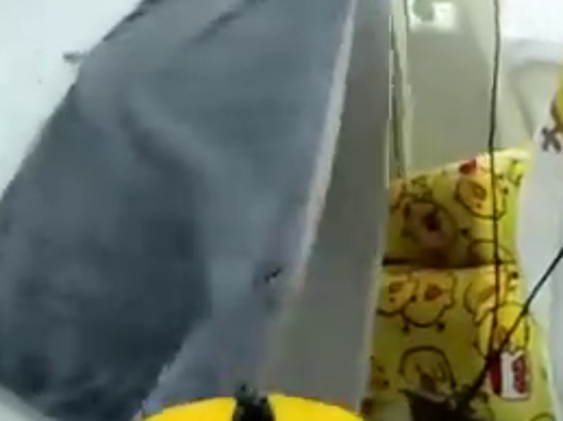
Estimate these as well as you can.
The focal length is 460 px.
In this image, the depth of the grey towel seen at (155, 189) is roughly 0.286 m.
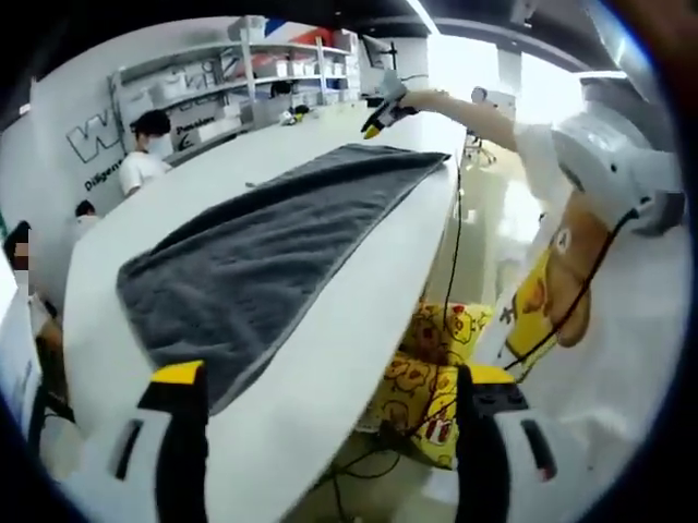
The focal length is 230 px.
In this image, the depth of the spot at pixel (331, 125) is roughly 0.986 m.
